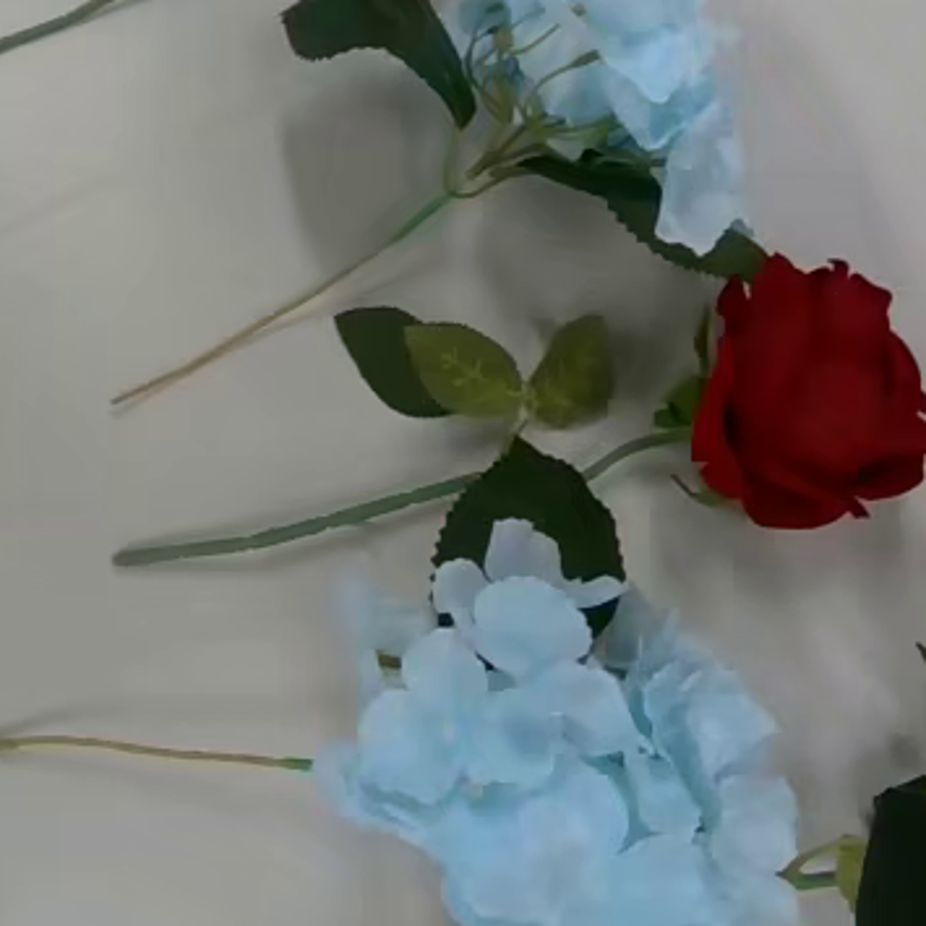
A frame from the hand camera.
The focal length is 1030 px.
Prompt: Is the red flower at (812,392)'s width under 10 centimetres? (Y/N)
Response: Y.

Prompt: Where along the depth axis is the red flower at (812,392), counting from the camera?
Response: 31.6 centimetres.

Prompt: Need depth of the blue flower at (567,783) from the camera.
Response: 25.5 centimetres.

